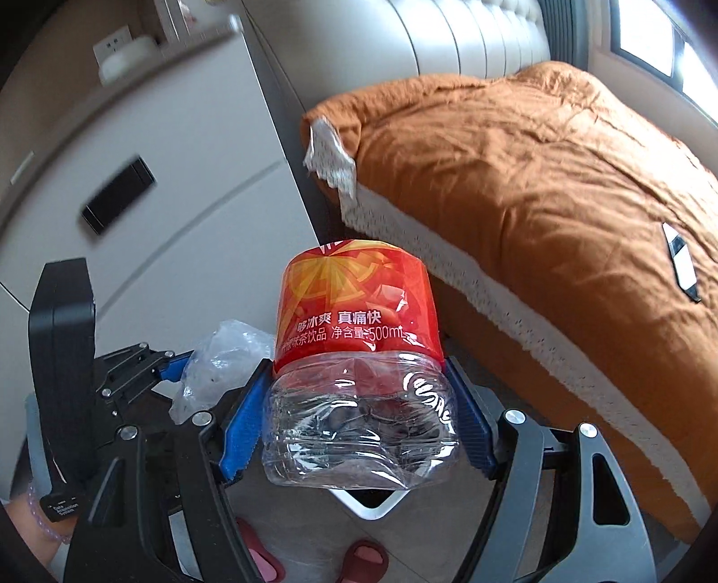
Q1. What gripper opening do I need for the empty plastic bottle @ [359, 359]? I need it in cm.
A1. It measures about 6.2 cm.

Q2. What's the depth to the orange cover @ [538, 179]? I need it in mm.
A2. About 332 mm.

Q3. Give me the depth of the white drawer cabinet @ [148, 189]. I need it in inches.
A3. Its depth is about 7.1 in.

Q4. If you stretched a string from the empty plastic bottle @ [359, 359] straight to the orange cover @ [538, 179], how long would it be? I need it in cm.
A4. It comes to 42.4 cm.

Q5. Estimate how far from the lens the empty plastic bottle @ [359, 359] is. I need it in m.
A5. Maybe 0.084 m.

